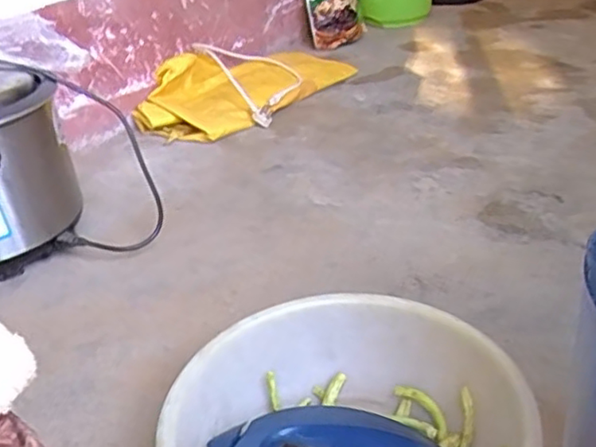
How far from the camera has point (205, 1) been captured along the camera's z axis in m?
1.370

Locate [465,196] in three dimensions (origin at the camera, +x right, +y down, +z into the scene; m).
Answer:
(0.239, -0.039, 0.889)

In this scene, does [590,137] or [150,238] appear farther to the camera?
[590,137]

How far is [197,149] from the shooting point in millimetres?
1126

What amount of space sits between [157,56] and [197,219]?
50.1cm

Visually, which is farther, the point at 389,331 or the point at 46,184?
the point at 46,184

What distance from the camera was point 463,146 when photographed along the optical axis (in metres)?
1.049

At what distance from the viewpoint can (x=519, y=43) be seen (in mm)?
1559

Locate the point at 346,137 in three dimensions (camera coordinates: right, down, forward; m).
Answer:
(0.087, -0.155, 1.127)

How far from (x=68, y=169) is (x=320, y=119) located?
1.732ft

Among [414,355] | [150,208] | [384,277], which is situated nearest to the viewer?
[414,355]

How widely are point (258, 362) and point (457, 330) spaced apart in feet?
0.575

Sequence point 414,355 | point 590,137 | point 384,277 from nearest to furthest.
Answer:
point 414,355 → point 384,277 → point 590,137

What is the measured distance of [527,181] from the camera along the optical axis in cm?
90.8

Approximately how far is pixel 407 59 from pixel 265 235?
827 mm

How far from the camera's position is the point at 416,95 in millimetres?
1279

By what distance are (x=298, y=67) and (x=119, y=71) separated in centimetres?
40.2

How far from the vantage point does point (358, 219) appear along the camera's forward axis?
0.868 m

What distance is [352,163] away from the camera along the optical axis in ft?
3.387

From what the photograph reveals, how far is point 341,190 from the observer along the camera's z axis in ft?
3.104

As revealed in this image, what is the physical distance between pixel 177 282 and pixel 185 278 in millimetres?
13

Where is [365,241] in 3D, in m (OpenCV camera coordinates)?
(0.088, 0.023, 0.815)

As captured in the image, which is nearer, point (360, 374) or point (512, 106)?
point (360, 374)
